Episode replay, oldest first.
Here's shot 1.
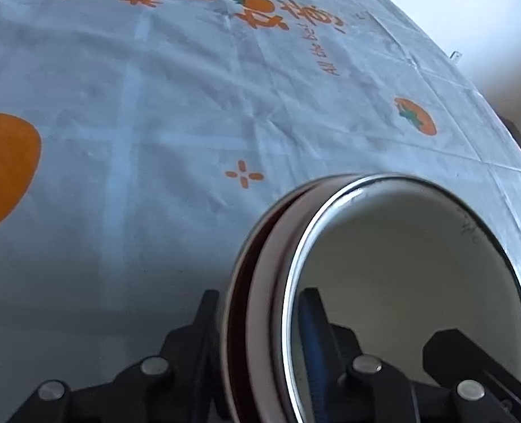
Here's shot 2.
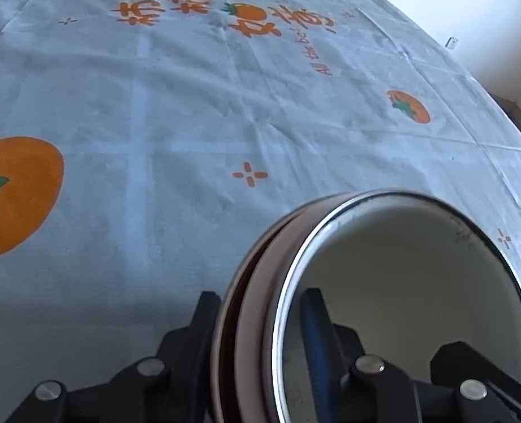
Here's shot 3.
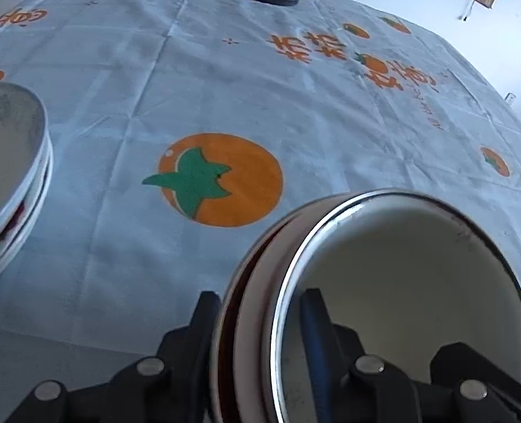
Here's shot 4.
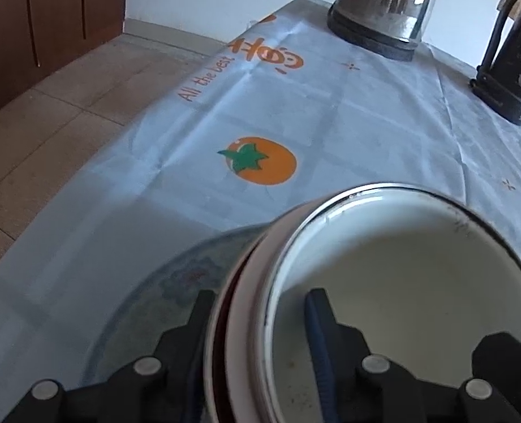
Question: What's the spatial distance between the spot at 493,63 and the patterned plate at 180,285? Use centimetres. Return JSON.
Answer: {"estimate_cm": 60.8}

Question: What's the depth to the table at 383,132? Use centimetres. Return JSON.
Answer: {"estimate_cm": 32.3}

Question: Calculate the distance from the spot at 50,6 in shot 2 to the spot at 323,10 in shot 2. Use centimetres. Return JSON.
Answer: {"estimate_cm": 38.1}

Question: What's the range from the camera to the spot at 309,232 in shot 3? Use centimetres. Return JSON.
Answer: {"estimate_cm": 9.1}

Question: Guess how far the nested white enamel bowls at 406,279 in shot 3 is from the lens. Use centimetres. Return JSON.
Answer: {"estimate_cm": 12.3}

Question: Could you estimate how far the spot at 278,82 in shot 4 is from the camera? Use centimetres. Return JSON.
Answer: {"estimate_cm": 34.2}

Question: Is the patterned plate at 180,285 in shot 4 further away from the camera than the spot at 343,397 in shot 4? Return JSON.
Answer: {"estimate": true}

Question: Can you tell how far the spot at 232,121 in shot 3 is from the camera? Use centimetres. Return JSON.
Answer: {"estimate_cm": 28.3}

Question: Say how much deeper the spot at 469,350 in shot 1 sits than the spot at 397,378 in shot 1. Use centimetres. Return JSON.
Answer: {"estimate_cm": 2.3}

